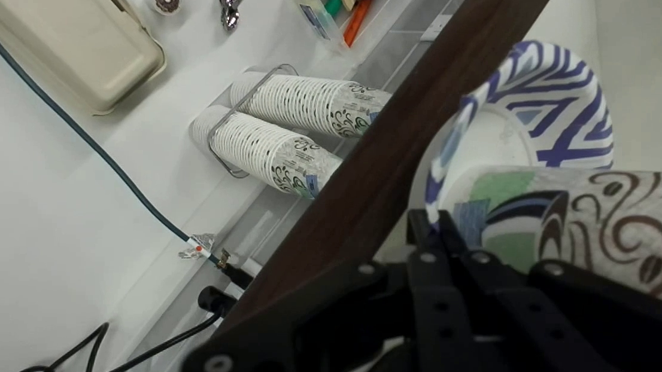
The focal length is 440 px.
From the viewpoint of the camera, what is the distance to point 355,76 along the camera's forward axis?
89.9 cm

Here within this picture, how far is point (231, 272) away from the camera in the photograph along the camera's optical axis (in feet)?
2.210

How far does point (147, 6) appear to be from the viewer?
2.347 feet

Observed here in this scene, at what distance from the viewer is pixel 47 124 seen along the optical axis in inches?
26.56

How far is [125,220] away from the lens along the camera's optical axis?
0.787 m

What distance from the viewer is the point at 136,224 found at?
2.633 ft

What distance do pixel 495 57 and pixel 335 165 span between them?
0.346 meters

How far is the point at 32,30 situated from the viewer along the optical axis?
1.895 feet

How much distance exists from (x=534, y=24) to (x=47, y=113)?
0.683 m

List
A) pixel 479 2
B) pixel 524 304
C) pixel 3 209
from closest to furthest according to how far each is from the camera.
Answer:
pixel 524 304
pixel 479 2
pixel 3 209

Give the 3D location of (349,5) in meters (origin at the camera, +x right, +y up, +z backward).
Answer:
(0.041, 0.382, -0.939)

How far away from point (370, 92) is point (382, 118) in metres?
0.398

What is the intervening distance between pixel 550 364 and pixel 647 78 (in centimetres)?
31.4

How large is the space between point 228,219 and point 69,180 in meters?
0.261

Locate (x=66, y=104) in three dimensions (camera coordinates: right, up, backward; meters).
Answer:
(-0.399, 0.122, -0.682)

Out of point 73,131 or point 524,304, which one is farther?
point 73,131

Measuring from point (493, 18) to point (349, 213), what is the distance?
14.9 cm

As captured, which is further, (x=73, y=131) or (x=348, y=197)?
(x=73, y=131)

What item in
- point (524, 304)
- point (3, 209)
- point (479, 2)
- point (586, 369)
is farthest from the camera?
point (3, 209)

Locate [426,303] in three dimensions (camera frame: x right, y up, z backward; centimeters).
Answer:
(2.2, -2.7, -9.8)

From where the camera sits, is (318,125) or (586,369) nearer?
(586,369)

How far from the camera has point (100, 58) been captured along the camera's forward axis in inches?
24.90

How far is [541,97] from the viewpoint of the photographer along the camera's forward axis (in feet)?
0.628
